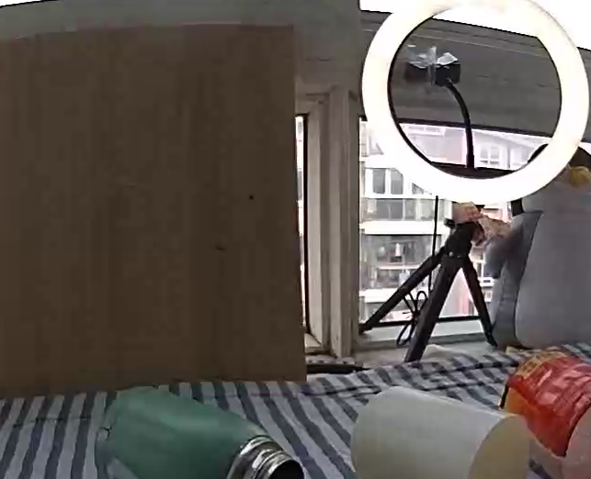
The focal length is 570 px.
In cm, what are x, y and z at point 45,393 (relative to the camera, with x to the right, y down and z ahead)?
(-27.8, 15.7, 56.1)

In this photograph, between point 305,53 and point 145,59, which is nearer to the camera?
point 145,59

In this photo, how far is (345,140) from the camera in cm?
71.3

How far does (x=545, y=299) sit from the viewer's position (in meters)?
0.69

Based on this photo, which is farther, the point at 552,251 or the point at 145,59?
the point at 552,251

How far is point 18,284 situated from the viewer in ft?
1.85

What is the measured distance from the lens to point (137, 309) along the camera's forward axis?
58.9 centimetres

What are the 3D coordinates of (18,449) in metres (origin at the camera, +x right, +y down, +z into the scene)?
(-0.240, 0.166, 0.416)

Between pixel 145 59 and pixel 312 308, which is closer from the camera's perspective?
pixel 145 59

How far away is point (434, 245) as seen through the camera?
2.412 ft

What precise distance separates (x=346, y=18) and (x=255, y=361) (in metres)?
0.44

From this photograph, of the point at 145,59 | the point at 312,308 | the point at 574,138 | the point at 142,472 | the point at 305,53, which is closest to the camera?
the point at 142,472

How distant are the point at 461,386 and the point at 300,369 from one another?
18.1cm

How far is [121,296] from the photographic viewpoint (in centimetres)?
58.6

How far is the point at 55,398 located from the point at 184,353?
14.9cm

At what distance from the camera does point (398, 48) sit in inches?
24.65

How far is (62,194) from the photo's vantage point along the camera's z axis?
1.900ft

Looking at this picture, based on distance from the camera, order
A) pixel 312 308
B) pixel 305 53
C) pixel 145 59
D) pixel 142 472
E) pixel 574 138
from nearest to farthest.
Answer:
pixel 142 472 < pixel 574 138 < pixel 145 59 < pixel 305 53 < pixel 312 308

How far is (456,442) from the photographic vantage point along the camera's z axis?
0.949 feet

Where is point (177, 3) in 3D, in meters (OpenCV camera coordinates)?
(-0.149, -0.295, 0.649)

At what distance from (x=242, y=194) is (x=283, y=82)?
141 mm

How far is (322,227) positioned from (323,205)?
2.8 centimetres

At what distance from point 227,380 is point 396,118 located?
0.37m
